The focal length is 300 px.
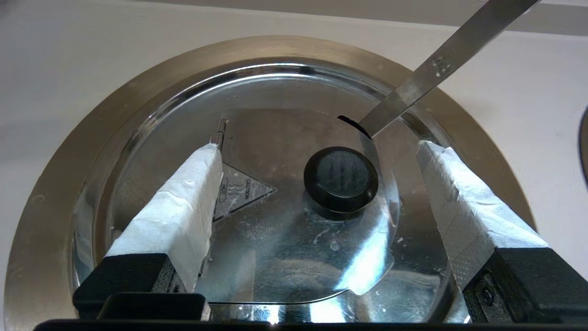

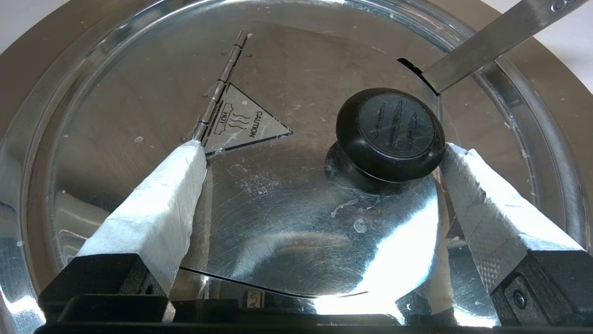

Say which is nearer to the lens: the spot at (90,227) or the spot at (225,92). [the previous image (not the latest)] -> Between the spot at (90,227) and the spot at (225,92), the lens is nearest to the spot at (90,227).
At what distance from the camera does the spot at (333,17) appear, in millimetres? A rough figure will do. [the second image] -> As far as I can tell, the spot at (333,17) is 172 mm from the camera.
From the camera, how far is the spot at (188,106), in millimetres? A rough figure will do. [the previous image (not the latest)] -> Seen from the camera, the spot at (188,106) lies at a depth of 213 mm.
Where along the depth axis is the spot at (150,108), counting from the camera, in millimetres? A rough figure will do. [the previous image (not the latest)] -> From the lens, the spot at (150,108) is about 205 mm away.
